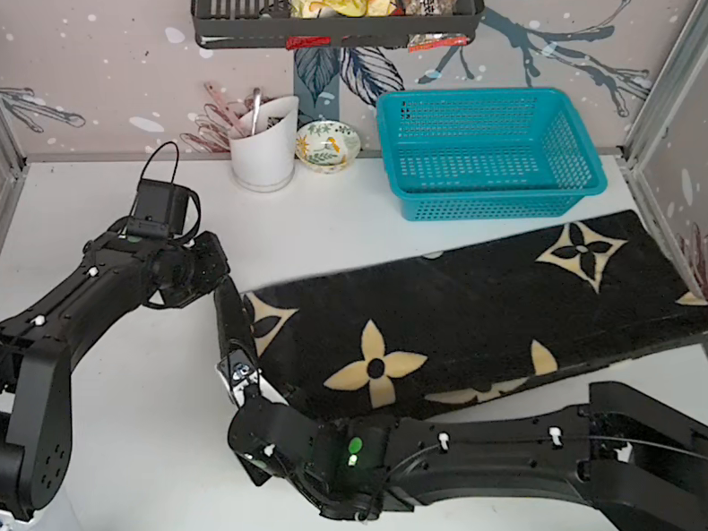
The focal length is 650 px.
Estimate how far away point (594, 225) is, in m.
1.103
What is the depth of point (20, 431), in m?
0.479
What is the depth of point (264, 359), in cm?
95.2
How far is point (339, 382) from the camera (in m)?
0.917
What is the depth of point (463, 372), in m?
0.934
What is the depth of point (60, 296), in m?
0.575
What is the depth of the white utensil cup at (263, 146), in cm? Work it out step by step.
Edges: (260, 191), (266, 101)
True size ≈ 16.1 cm
Size in the image = √((266 − 260)² + (191 − 101)²) = 90 px
Depth = focal length × true size ÷ size in the image = 650 × 16.1 ÷ 90 = 116.3 cm
